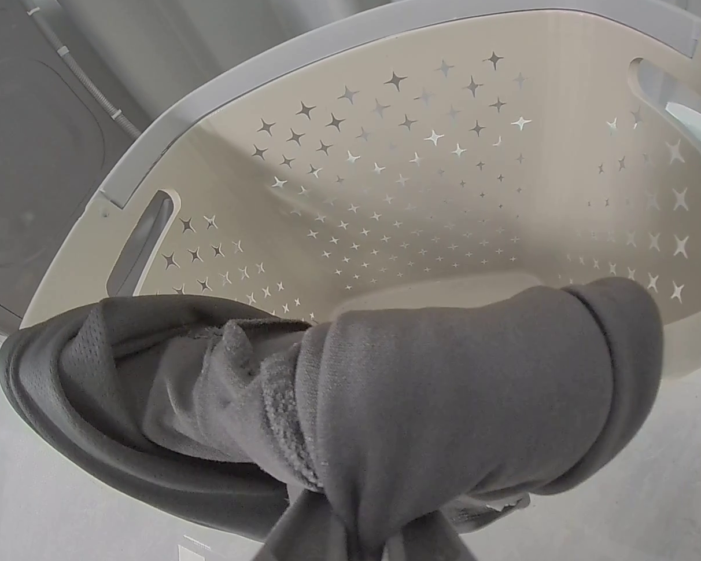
* **estimated depth of the spot at (347, 283):** 17.7 in
* **the spot at (159, 277) distance to camera:** 8.6 in
* **farther from lens, the spot at (553, 194) or the spot at (262, 28):** the spot at (262, 28)
* **closest to lens, the spot at (506, 33) or the spot at (152, 151):** the spot at (506, 33)
* **the spot at (596, 197) z-depth:** 8.3 in
